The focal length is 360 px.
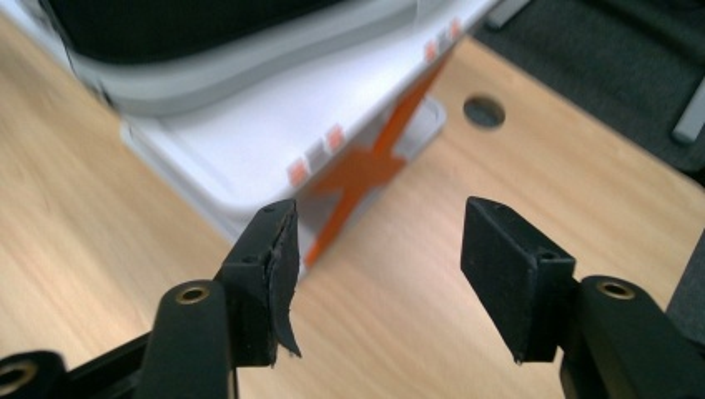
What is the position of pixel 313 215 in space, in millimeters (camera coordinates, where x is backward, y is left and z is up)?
(-331, 35, -15)

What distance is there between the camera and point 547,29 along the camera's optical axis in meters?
1.472

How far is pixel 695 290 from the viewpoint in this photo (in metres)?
1.047

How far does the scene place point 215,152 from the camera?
0.177 m

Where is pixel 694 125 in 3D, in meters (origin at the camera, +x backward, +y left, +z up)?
(-1.264, -1.204, 0.259)

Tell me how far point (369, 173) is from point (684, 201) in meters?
0.353

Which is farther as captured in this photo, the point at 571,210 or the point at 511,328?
the point at 571,210

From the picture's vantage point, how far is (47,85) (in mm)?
384

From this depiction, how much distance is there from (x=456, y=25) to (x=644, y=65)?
168.1 cm

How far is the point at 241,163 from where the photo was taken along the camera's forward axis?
0.174 metres

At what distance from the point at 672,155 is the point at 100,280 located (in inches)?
64.76

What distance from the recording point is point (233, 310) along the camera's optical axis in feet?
0.234

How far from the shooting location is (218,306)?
62 millimetres

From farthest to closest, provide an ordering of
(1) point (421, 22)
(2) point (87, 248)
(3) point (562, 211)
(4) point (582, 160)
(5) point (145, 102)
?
(4) point (582, 160), (3) point (562, 211), (2) point (87, 248), (1) point (421, 22), (5) point (145, 102)

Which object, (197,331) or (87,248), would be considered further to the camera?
(87,248)

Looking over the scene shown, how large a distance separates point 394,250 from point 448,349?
0.096 metres

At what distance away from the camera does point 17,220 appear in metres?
0.323
